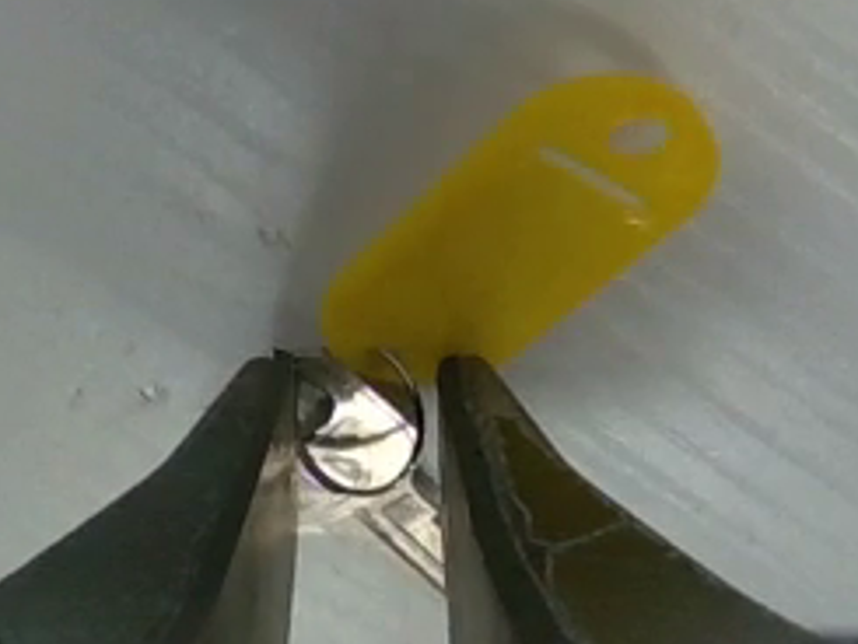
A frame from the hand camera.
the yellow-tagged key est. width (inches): 0.8
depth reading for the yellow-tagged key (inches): 5.6
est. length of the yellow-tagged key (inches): 1.9
